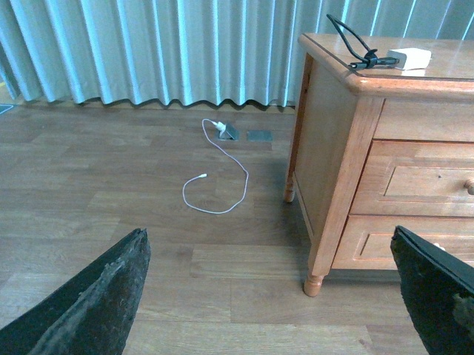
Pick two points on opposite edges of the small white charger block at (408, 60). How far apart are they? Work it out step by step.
Physical size ≈ 3.0 cm
Edge pixels: (408, 48), (408, 69)
Size in pixels = 69 − 48 = 21 px
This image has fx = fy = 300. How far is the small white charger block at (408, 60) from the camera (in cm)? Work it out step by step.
Distance = focal length × physical size ÷ size in pixels = 300 × 3.0 ÷ 21 = 42.9 cm
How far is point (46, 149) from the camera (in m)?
1.300
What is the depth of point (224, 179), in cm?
112.2
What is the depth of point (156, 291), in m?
0.704
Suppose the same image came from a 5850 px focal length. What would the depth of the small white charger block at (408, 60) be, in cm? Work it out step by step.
Distance = focal length × physical size ÷ size in pixels = 5850 × 3.0 ÷ 21 = 835.7 cm
